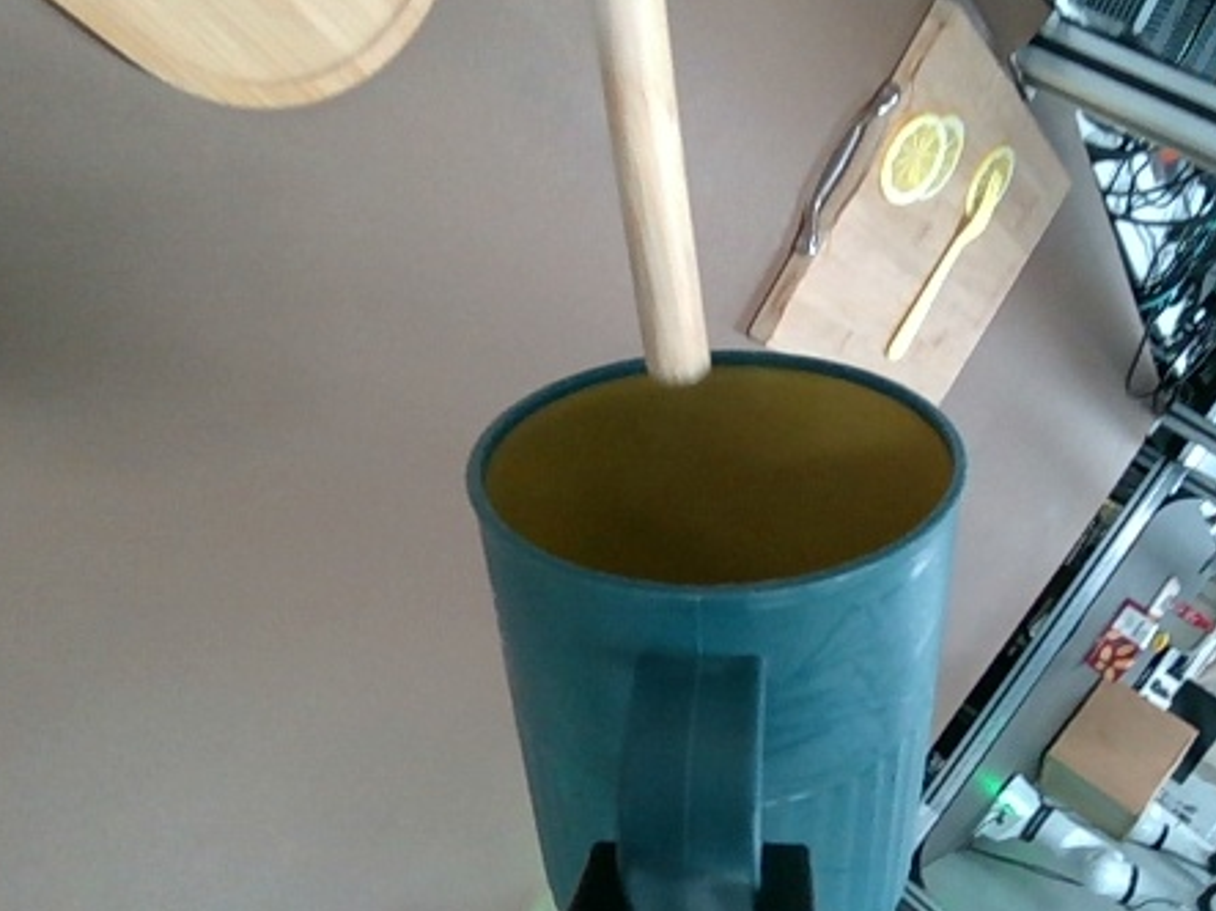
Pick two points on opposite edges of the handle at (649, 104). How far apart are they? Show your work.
Physical size ≈ 1.0 cm
Edge pixels: (609, 110), (677, 101)
Apparent size = √((677 − 609)² + (110 − 101)²) = 69 px
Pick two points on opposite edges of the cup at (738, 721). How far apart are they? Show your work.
Physical size ≈ 6.8 cm
Edge pixels: (524, 765), (933, 683)
Apparent size = √((933 − 524)² + (765 − 683)²) = 417 px
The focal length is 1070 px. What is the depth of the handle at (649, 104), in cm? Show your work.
Distance from the camera = focal length × physical size / apparent size = 1070 × 1.0 / 69 = 15.5 cm
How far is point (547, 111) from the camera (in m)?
0.467
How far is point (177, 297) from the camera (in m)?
0.384
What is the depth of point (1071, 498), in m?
1.633
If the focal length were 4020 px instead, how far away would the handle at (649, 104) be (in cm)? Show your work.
Distance from the camera = focal length × physical size / apparent size = 4020 × 1.0 / 69 = 58.3 cm
